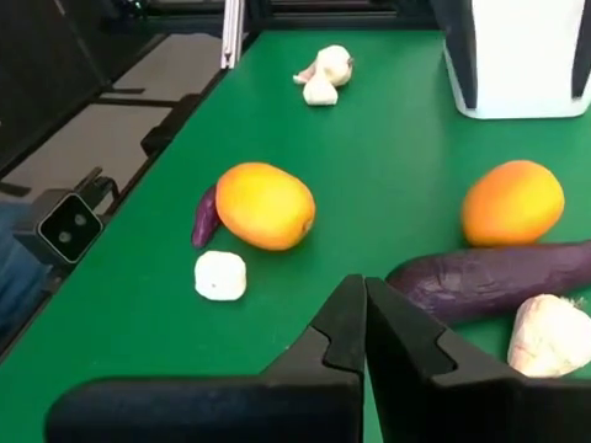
Query: If a person described the orange fruit at pixel x=266, y=207 as being to the left of the garlic bulb at pixel x=553, y=340 here, did they get it right?
Result: Yes
Query: To slide the long purple eggplant at pixel x=470, y=283 toward the centre of the photo, which side of it should I push, left or right?
Result: Right
Query: Trimming one side off the image so that the long purple eggplant at pixel x=470, y=283 stays in, which side goes, the left or right?
Result: Left
Query: To slide the garlic bulb at pixel x=553, y=340 toward the orange fruit at pixel x=266, y=207, which way do I push it, left or right, from the camera's view?
Result: Left
